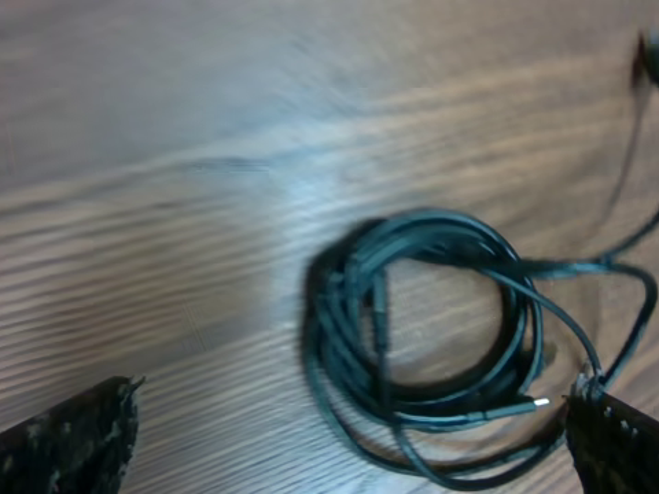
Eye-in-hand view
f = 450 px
Given pixel x=132, y=55 and pixel x=475, y=273, the farther one from the lens is pixel x=475, y=273.
Pixel x=291, y=220 and pixel x=398, y=231 sit about 4.8 cm from each other.
From the lens, pixel x=430, y=28 is about 20.9 cm away.
